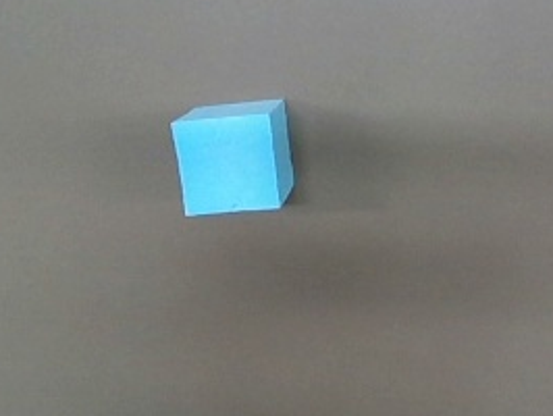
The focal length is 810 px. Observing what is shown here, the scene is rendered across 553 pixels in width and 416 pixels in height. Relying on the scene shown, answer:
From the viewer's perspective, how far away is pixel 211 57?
0.541 meters

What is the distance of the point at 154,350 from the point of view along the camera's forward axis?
2.001 ft

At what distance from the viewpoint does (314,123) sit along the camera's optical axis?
54.4cm

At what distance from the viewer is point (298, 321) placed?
0.588 metres

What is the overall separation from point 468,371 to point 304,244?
15.1 centimetres

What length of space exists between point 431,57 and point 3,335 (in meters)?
0.368

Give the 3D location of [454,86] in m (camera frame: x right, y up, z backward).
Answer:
(0.119, 0.081, -0.523)

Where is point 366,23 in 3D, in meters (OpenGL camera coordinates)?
(0.060, 0.121, -0.520)

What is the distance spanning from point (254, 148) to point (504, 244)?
191 millimetres

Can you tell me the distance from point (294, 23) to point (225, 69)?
0.056 m

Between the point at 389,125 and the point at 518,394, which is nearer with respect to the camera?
the point at 389,125

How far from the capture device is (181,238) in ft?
1.908

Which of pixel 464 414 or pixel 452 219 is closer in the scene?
pixel 452 219

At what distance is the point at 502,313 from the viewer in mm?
565

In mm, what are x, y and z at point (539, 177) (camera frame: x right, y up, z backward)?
(180, 20, -533)

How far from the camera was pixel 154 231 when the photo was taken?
58.3 cm

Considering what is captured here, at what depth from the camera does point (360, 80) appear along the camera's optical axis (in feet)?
1.743

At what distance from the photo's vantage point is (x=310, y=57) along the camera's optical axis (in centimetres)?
53.1

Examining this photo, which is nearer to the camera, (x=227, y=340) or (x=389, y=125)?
(x=389, y=125)

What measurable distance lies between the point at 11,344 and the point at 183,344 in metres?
0.127

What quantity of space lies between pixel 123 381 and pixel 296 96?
249 mm
